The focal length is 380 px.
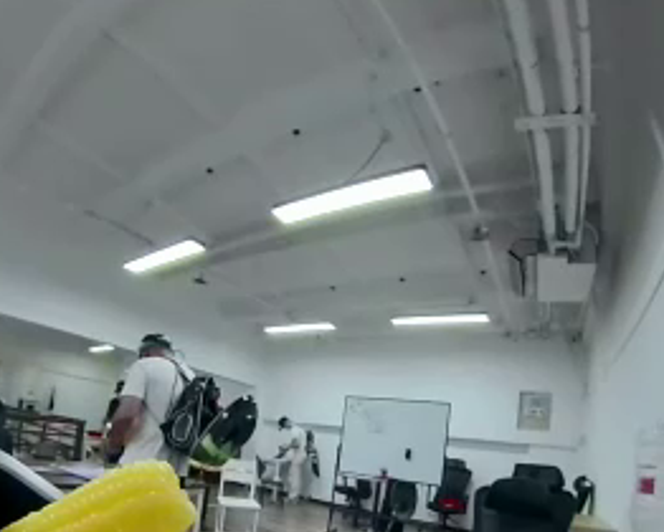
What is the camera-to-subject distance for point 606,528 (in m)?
1.98

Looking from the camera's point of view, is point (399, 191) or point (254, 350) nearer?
point (399, 191)

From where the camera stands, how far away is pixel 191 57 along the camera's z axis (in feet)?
9.05

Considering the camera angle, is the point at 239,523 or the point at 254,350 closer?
the point at 239,523

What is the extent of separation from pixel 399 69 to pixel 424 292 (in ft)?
10.09

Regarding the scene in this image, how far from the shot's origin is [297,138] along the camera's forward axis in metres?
3.37

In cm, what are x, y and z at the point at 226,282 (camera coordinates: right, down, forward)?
(-153.2, 19.8, 560.6)

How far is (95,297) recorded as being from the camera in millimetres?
4845

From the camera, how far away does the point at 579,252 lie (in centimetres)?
319.9

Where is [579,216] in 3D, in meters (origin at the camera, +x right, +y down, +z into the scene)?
(1.686, -0.429, 2.581)

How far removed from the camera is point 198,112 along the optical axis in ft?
10.44

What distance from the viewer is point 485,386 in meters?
5.24

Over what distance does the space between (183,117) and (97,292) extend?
3076 mm

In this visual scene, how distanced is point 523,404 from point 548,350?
0.86 m

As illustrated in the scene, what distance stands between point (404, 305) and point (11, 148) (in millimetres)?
5059

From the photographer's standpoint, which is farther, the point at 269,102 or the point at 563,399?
the point at 563,399

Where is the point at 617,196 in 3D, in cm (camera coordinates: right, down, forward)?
(218.4, -67.4, 282.2)

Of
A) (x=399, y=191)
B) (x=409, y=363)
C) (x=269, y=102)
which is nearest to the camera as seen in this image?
(x=399, y=191)

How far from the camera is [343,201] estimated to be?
282.3 centimetres

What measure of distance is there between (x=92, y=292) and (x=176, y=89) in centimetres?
328.9

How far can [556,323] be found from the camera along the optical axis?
16.742ft

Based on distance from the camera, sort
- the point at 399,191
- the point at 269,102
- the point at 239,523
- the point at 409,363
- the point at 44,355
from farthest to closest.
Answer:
the point at 409,363 > the point at 44,355 > the point at 239,523 > the point at 269,102 > the point at 399,191

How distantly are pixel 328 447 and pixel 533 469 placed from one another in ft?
11.05
